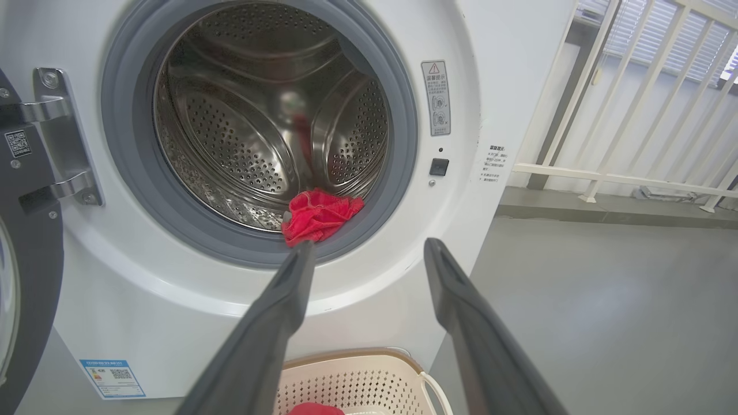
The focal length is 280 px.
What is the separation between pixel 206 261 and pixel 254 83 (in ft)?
1.258

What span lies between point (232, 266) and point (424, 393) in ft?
1.109

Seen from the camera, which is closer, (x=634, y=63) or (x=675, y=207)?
(x=634, y=63)

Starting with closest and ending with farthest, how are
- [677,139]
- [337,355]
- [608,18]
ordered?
[337,355] → [608,18] → [677,139]

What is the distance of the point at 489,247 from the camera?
1018mm

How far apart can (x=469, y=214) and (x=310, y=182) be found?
437 mm

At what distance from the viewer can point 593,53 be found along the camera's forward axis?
45.22 inches

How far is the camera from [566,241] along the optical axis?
44.66 inches

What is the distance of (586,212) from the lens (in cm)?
133.9

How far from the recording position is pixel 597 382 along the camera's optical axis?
1.964 feet

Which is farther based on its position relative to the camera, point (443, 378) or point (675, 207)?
point (675, 207)

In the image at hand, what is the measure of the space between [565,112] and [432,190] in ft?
4.262

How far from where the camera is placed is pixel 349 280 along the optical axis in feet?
1.334

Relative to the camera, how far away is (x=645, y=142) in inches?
53.21

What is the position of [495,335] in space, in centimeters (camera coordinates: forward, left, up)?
(6.4, -2.9, -3.1)

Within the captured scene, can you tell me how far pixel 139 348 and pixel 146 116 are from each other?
1.042ft

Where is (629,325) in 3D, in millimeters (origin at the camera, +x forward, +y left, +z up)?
(759, -739, -359)

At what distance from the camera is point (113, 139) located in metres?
0.264

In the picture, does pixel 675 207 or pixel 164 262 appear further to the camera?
pixel 675 207

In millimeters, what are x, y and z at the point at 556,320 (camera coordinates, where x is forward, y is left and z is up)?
(752, -514, -330)

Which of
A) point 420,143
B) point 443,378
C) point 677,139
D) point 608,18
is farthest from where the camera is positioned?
point 677,139

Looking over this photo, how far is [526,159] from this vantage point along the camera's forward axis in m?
1.382

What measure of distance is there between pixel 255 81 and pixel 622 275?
4.296 ft
